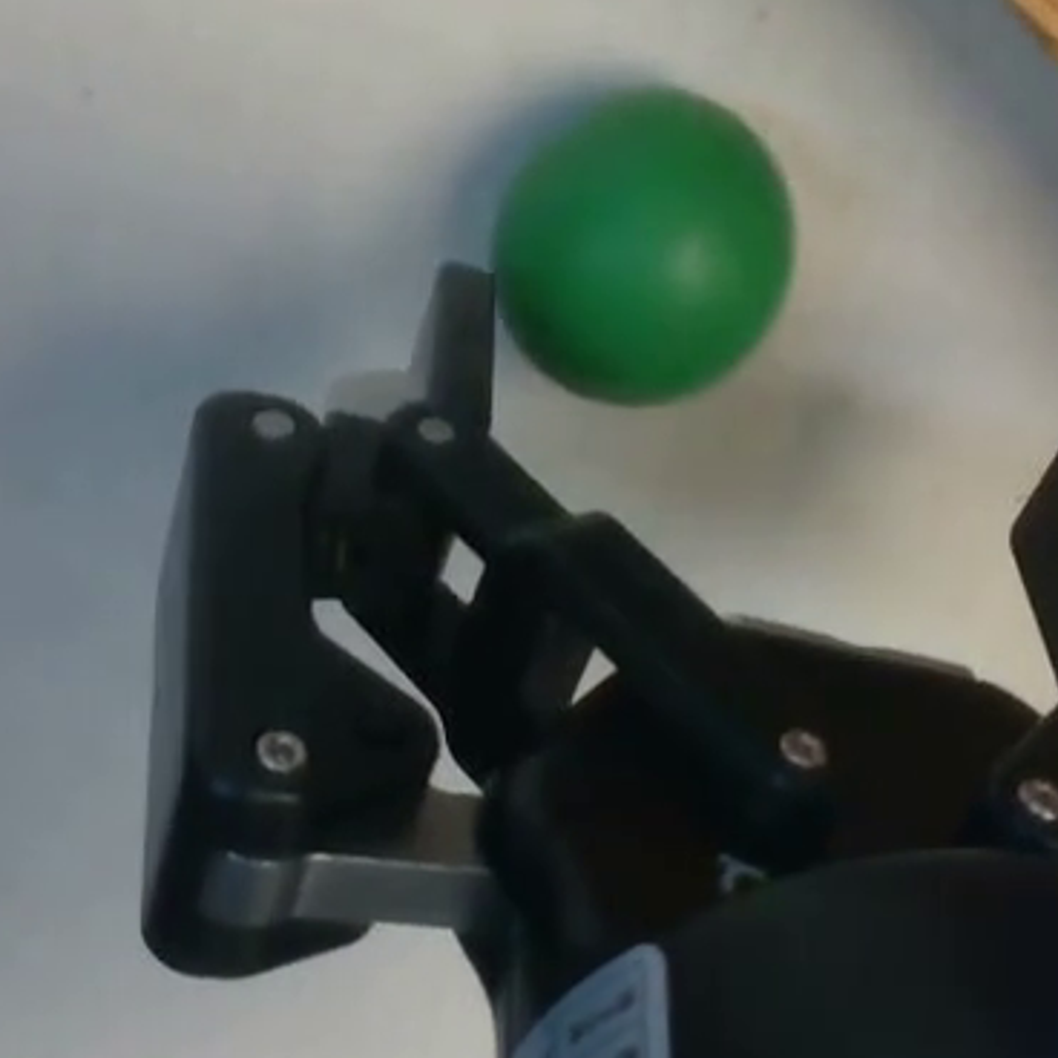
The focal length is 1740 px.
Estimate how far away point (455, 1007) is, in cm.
40.0
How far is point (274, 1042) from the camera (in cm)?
40.6
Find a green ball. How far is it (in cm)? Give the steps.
Pixel: (645, 242)
Endpoints: (531, 361), (756, 135)
Span in pixels = √((756 − 531)² + (361 − 135)²) = 319 px
Actual span ≈ 4.4 cm
Distance = focal length × actual span / span in pixels = 1740 × 4.4 / 319 = 24.0 cm
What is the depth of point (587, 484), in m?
0.305
